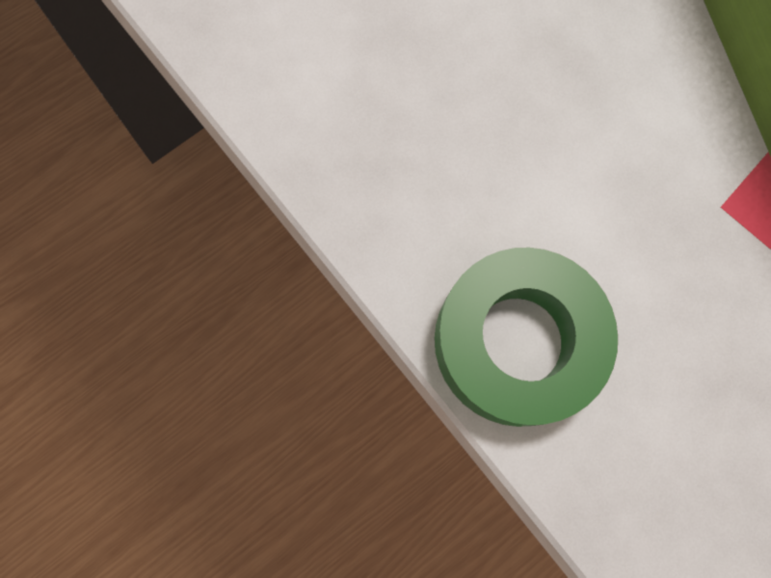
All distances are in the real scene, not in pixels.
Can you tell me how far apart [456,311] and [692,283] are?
0.312 ft

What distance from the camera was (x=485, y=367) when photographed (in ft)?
0.822

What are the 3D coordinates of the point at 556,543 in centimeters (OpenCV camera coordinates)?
(5.9, 8.8, 25.8)

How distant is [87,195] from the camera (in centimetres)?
110.1

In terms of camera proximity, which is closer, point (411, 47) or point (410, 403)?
point (411, 47)

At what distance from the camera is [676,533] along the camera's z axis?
0.260 metres

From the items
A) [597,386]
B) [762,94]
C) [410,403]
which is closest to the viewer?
[597,386]

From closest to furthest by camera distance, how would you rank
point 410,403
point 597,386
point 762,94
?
1. point 597,386
2. point 762,94
3. point 410,403

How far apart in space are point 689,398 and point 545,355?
54 mm

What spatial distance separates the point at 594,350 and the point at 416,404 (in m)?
0.816

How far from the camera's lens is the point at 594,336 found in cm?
25.4

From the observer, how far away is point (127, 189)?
1.106 metres

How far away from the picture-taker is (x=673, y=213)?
0.935 feet

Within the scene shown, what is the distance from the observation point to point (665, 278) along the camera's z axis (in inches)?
11.00

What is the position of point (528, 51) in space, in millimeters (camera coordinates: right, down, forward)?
(57, -95, 297)

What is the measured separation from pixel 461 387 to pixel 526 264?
0.160 ft

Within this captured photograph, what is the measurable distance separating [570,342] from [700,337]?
54mm

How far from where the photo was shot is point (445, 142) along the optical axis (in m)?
0.287

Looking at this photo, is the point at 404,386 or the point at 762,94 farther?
the point at 404,386

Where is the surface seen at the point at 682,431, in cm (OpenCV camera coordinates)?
(10.7, 5.1, 26.8)

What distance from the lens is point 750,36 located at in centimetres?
28.3

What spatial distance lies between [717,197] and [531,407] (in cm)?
11.6

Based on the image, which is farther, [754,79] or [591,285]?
[754,79]
